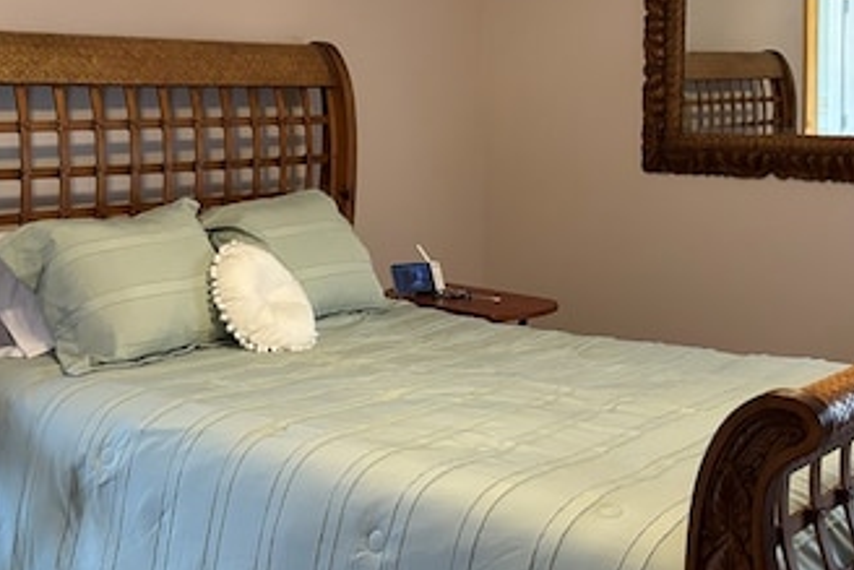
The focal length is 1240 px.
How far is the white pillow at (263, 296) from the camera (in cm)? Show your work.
Edge pixels: (258, 245), (258, 353)
Physical span ~ 28.0 cm
Span in the image = 353 - 245 = 108 px
Depth = focal length * physical span / span in the image = 1240 * 28.0 / 108 = 321.5 cm
